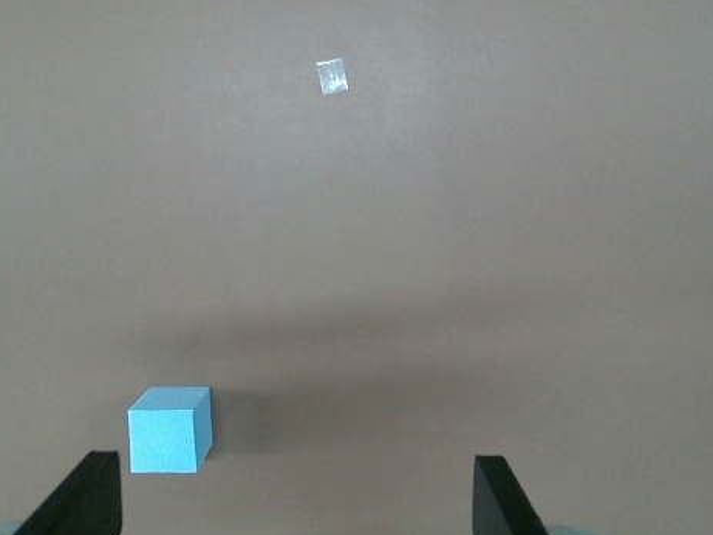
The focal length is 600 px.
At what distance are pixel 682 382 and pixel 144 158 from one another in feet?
1.847

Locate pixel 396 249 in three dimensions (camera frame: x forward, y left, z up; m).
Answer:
(0.571, -0.038, 0.017)

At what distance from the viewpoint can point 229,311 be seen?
0.579 m

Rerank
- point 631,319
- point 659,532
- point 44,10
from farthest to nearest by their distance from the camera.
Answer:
point 659,532
point 631,319
point 44,10

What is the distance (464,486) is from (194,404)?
281mm

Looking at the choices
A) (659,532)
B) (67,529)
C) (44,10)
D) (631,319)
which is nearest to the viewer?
(67,529)

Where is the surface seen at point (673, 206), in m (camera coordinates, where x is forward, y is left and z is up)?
(0.569, -0.298, 0.058)

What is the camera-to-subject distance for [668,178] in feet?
1.850

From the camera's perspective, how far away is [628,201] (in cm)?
56.7

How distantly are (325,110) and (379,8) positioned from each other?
0.103m

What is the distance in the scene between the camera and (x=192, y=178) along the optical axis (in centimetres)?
55.5

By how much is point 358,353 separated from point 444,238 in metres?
0.139

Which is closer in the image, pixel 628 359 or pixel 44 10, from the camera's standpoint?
pixel 44 10

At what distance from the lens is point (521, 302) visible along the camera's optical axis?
582 mm

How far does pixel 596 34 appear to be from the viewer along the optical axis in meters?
0.539

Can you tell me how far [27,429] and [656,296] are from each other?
2.079ft

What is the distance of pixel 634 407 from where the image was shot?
0.603m

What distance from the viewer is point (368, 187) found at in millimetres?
560

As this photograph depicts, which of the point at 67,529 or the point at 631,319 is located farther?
the point at 631,319

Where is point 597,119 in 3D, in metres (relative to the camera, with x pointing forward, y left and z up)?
(0.553, -0.222, 0.137)

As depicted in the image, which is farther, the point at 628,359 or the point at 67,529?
the point at 628,359

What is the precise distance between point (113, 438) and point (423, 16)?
0.505m

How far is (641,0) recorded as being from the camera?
0.534 meters
